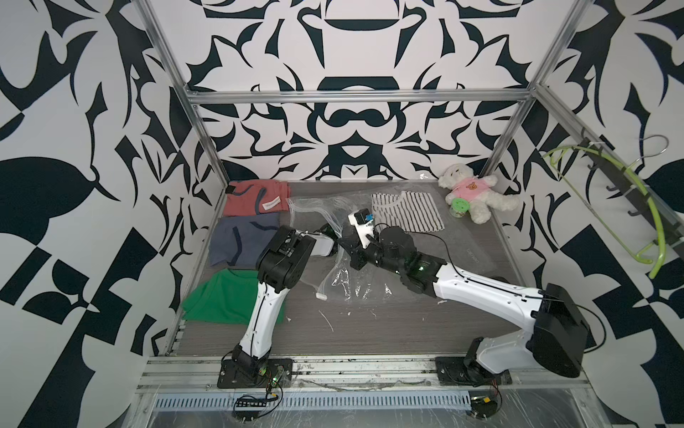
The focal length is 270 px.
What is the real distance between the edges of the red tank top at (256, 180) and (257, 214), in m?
0.17
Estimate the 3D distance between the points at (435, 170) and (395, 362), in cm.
80.2
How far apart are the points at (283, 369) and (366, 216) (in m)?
0.48
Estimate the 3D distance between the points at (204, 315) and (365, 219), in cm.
61.1
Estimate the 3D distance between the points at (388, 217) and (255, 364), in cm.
67.9
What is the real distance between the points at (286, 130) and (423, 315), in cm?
83.4
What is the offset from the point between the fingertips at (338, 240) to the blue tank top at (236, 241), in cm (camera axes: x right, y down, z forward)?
-38.1, 3.3, 24.9
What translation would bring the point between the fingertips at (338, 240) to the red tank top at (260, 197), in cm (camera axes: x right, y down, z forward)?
-33.0, -13.7, 36.8
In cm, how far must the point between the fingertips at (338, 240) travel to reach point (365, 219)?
14.0
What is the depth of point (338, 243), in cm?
74.5
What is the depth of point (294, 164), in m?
1.19
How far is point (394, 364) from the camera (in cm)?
77.4
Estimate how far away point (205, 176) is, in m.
1.10
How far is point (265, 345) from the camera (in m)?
0.66
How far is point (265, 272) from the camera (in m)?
0.60
